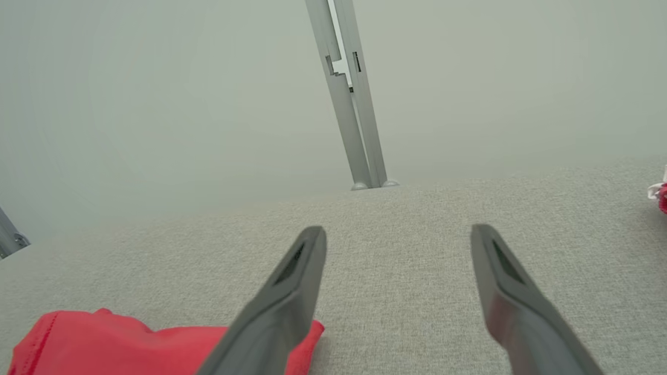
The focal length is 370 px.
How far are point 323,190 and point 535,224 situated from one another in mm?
559

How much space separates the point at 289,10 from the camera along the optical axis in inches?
26.69

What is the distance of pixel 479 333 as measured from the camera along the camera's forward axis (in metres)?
0.220

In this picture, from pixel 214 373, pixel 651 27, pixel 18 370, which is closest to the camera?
pixel 214 373

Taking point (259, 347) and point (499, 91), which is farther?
point (499, 91)

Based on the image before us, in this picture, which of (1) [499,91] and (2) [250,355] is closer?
(2) [250,355]

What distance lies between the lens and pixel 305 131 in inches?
30.58

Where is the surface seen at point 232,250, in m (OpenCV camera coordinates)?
(-0.104, 0.067, 0.398)

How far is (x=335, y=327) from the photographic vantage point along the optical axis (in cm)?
25.8

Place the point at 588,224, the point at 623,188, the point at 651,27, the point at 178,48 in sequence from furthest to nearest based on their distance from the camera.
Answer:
the point at 178,48 → the point at 651,27 → the point at 623,188 → the point at 588,224

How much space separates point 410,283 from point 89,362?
211 mm

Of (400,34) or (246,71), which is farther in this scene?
(246,71)

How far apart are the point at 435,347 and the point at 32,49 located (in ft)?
3.263

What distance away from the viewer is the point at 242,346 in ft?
0.227

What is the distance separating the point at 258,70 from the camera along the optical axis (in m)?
0.741

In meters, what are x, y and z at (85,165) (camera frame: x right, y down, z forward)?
(-0.582, -0.052, 0.942)

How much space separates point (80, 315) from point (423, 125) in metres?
0.596

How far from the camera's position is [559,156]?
66.2cm

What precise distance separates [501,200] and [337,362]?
0.760 feet

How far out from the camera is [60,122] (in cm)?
90.0

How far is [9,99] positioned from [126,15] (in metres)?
0.386

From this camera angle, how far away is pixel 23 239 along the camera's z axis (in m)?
1.100

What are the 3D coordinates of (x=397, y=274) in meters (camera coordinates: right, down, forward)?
(0.052, 0.071, 0.290)
